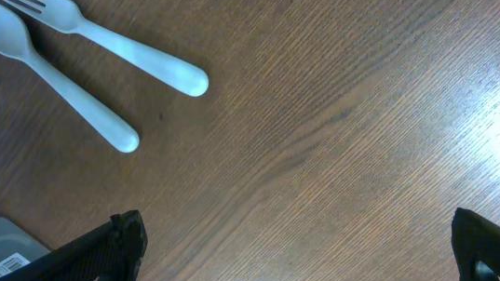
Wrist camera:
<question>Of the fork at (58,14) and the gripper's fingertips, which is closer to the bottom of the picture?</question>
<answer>the gripper's fingertips</answer>
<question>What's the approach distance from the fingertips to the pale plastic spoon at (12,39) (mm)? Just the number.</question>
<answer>159</answer>
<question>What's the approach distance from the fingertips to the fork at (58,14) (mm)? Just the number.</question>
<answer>162</answer>
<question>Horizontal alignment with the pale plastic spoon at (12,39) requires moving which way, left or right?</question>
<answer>left</answer>
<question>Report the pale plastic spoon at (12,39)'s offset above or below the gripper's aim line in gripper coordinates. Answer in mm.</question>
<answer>up by 30</answer>
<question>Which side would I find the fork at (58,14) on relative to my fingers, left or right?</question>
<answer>left</answer>
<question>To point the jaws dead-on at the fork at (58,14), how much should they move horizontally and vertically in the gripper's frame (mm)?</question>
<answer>left by 175 and up by 48</answer>
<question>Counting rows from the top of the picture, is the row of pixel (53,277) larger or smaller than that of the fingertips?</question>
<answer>larger</answer>
